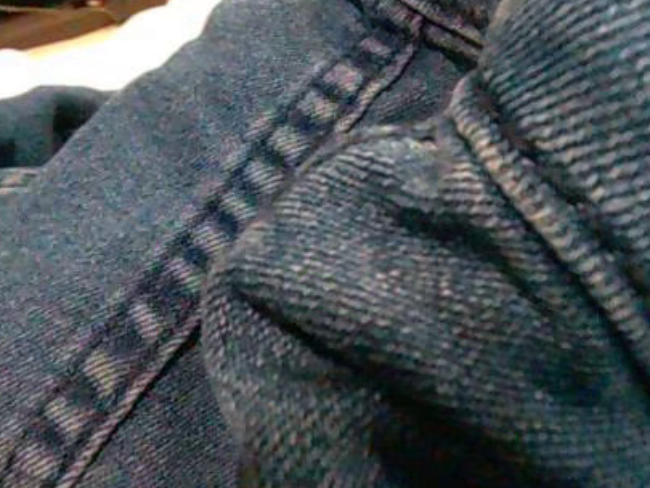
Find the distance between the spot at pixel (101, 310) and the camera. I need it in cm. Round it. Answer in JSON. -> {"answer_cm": 8}
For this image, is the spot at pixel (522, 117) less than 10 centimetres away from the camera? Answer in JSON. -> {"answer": true}
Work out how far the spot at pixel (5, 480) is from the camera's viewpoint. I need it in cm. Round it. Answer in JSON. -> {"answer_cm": 8}
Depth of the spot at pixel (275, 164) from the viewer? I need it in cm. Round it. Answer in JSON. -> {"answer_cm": 9}
